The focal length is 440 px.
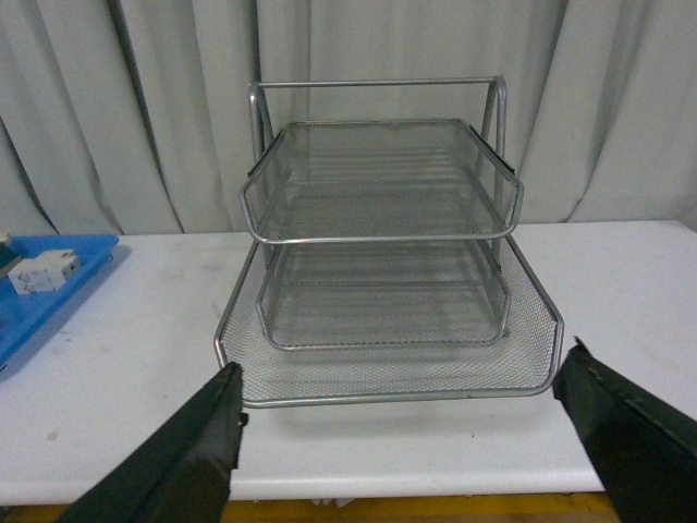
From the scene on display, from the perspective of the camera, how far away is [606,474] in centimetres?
8.5

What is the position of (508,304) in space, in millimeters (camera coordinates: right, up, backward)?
(153, -36, -416)

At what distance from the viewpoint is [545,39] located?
594 millimetres

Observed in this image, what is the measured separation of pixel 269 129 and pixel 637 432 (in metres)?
0.584

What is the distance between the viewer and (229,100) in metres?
0.618

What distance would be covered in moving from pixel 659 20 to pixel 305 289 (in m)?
0.590

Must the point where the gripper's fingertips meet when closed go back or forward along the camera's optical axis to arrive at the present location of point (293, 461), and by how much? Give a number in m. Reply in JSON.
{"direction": "forward", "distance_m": 0.278}

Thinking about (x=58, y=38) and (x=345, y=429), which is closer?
(x=345, y=429)

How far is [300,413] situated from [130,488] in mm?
377

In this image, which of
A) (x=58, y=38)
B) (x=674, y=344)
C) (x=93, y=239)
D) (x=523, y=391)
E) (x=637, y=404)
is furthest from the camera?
(x=93, y=239)

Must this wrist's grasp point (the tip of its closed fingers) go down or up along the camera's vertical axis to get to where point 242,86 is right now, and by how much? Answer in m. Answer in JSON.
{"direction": "up", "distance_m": 0.277}

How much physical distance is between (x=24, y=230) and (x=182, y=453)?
0.879 meters

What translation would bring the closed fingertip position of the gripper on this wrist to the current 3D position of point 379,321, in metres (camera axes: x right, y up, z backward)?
(0.030, -0.046, -0.440)

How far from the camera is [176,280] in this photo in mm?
638

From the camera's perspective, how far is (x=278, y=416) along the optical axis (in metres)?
0.421

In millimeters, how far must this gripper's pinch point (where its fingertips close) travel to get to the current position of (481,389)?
238

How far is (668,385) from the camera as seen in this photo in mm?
437

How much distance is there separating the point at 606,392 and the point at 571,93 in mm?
659

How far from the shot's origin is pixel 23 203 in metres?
0.724

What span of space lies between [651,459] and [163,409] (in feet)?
1.463

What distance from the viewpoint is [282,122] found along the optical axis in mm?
651

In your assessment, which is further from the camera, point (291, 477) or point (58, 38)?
point (58, 38)

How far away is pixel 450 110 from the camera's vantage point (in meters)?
0.644

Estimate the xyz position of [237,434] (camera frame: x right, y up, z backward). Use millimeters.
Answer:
(-24, -36, -93)

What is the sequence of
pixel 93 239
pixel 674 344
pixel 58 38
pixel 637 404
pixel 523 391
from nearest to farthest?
1. pixel 637 404
2. pixel 523 391
3. pixel 674 344
4. pixel 58 38
5. pixel 93 239

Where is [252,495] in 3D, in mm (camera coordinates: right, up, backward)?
(-81, -192, -362)

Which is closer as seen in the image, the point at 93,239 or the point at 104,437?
the point at 104,437
